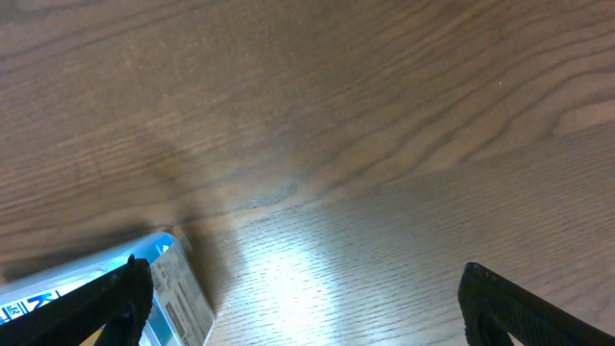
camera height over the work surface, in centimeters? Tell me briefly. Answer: It's 26.9 cm up.
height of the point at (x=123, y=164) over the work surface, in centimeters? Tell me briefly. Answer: Its height is 0.0 cm.
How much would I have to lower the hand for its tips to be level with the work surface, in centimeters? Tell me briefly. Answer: The tips are 18.3 cm up.
